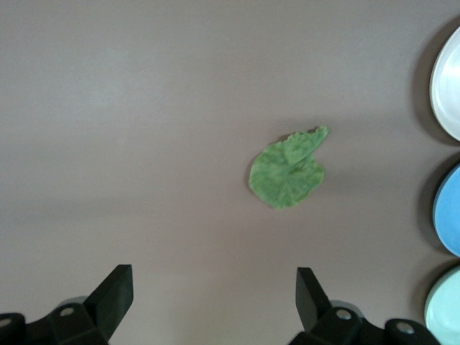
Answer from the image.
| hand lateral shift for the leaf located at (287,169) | right 3.8 inches |
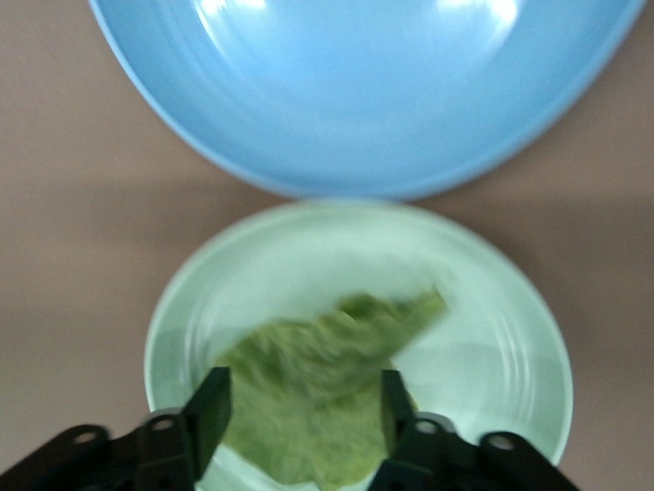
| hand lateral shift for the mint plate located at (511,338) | right 3.7 inches |
